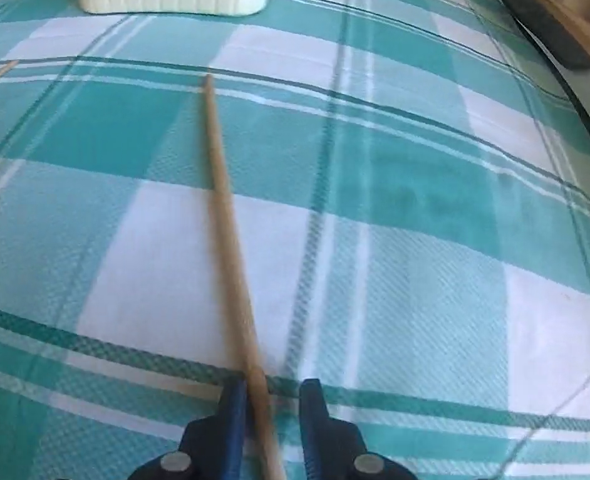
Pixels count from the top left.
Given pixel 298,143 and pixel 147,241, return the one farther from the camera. Pixel 298,143
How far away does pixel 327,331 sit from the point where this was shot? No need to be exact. 6 in
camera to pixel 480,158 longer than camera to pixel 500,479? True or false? True
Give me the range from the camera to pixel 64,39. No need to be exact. 9 in
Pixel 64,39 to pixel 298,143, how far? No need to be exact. 8 in
